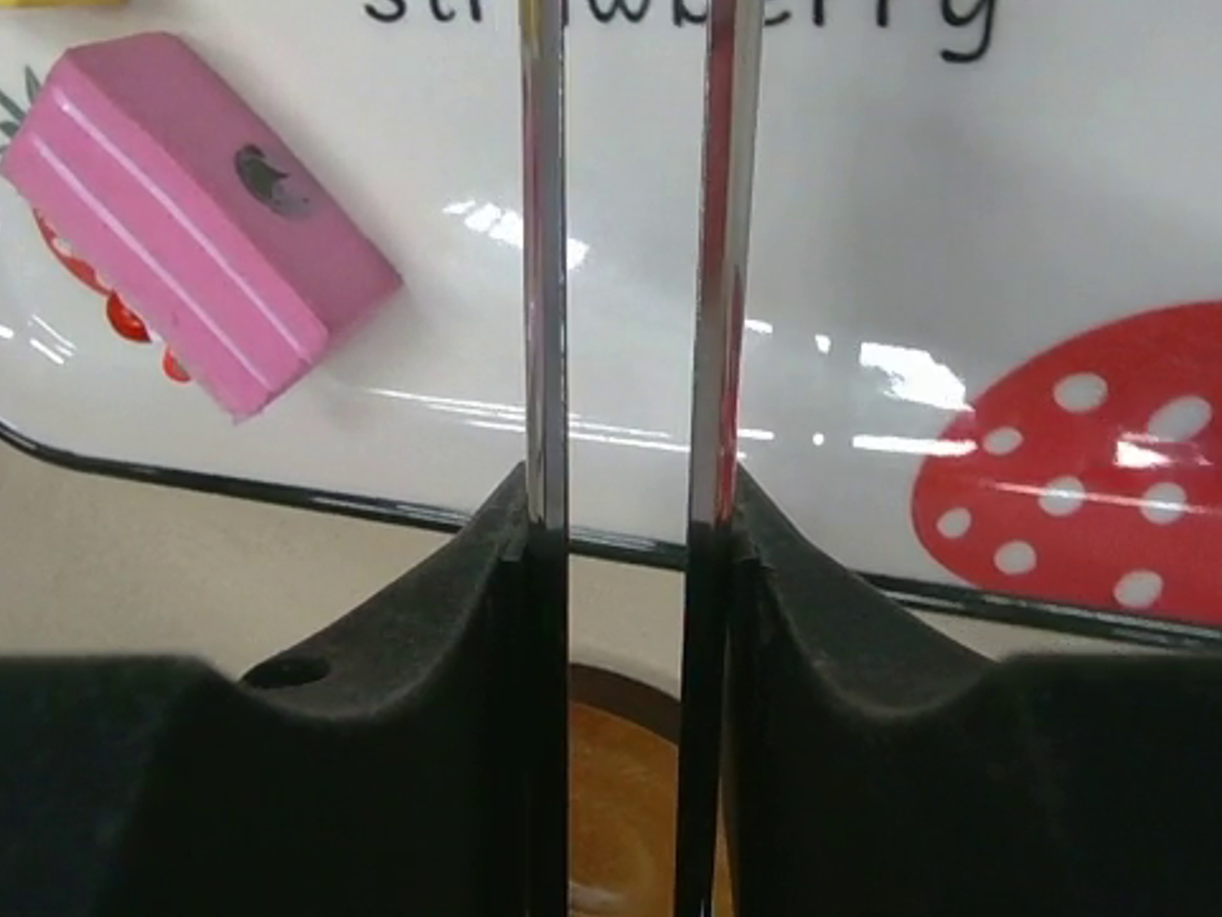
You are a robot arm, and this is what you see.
Would the pink slice at x=189, y=222 need to be nudged right or left to be horizontally centred in the image? -> right
Is the pink slice at x=189, y=222 less than 8 centimetres wide? Return a boolean. -> true
